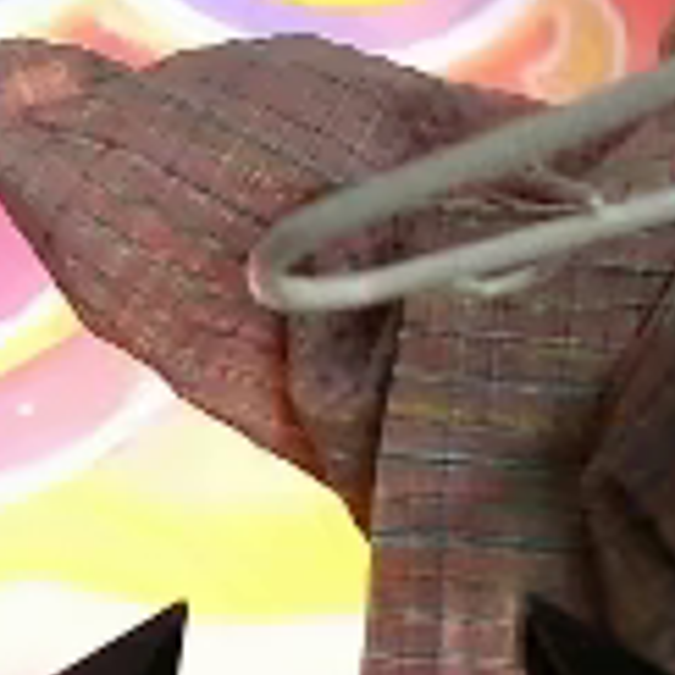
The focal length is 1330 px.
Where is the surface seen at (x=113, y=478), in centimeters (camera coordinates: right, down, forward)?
(-6.3, 4.0, 37.1)

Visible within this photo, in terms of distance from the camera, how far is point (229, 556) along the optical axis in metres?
0.381

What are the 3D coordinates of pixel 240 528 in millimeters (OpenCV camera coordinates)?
(-28, 55, 383)

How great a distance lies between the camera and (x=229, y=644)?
1.239ft

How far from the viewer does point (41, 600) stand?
36.0 centimetres

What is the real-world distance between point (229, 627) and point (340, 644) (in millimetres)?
35

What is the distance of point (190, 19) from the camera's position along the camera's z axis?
39.3 cm

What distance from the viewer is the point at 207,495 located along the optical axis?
1.247ft

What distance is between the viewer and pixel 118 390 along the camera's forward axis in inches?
14.71

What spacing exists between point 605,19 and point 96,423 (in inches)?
8.42

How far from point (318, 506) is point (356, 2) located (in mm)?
153

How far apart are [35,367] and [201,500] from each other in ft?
0.197

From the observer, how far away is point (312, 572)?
1.275ft

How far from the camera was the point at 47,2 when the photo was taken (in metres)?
0.378

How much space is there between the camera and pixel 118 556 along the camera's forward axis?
36.9 cm

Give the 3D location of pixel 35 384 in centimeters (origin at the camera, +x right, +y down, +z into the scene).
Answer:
(-8.3, 1.3, 36.6)
